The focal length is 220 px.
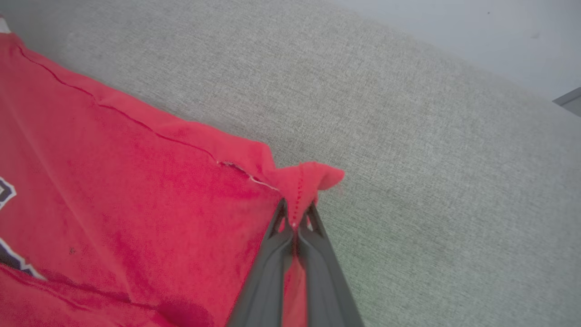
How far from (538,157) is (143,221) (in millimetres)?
319

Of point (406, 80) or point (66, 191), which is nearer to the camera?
point (66, 191)

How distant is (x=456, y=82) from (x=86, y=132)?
1.022 feet

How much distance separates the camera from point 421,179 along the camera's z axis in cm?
17.1

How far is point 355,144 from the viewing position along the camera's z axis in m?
0.175

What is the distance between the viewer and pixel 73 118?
16.8cm

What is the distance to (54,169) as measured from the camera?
157 millimetres

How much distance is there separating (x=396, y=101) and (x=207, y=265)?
0.189 meters

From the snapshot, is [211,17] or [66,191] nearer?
[66,191]

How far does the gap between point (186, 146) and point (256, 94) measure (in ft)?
0.223

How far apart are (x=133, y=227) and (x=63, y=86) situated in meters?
0.136

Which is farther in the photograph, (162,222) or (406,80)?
(406,80)

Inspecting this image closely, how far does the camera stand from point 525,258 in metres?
0.161

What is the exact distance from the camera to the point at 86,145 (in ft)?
0.533

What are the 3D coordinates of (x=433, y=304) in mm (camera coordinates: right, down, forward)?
(99, 98, 150)

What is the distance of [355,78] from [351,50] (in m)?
0.030

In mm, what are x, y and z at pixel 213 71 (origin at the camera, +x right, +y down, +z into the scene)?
(-63, -76, 185)

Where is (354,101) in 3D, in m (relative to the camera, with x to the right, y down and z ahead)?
(0.054, -0.050, 0.185)

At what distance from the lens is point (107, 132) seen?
165 millimetres

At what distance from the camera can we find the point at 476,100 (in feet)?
0.638

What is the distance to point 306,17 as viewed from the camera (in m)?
0.208
